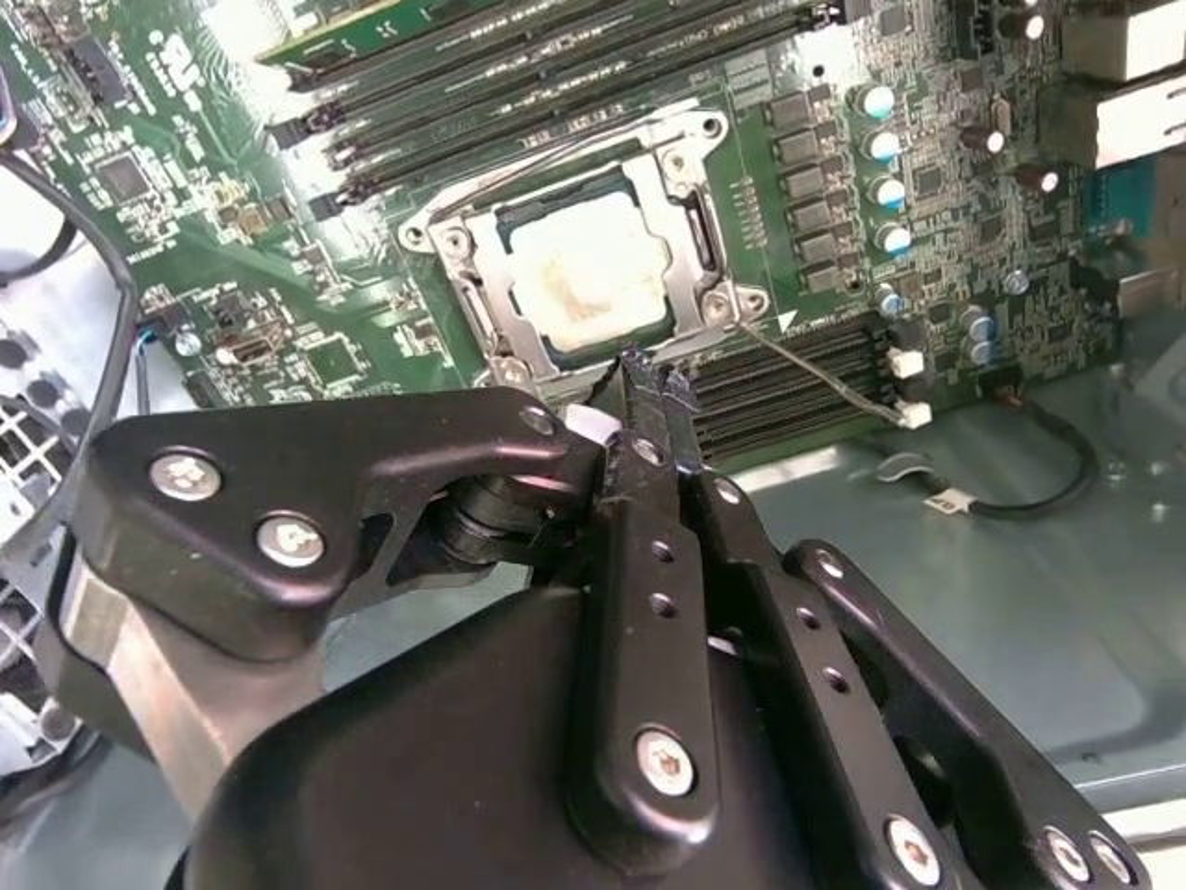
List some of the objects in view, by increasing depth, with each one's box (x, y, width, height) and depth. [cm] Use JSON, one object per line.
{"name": "green RAM module", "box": [259, 0, 247, 69], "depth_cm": 17.6}
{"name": "black cable", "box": [0, 150, 139, 423], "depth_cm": 19.7}
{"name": "black cable", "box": [867, 391, 234, 130], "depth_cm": 21.1}
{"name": "green motherboard", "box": [0, 0, 1116, 465], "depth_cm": 21.9}
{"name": "black cable", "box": [0, 217, 78, 72], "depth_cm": 22.7}
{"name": "black cable", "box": [0, 727, 113, 113], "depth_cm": 25.8}

